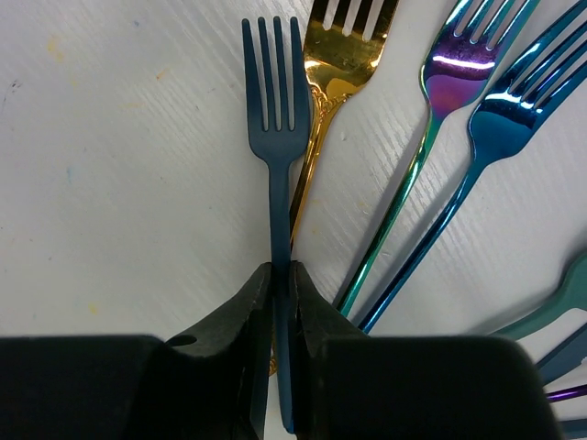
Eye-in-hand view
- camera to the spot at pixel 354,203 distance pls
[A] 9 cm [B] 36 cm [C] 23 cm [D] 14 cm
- D
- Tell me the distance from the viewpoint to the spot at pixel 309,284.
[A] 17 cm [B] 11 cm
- B
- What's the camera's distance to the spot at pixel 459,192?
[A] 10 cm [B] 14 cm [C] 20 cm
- B
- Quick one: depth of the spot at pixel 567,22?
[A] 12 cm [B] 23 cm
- A
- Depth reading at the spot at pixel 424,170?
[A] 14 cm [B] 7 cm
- A
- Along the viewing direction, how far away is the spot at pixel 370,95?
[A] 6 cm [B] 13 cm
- B
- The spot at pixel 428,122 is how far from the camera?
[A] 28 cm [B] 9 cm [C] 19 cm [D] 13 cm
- D
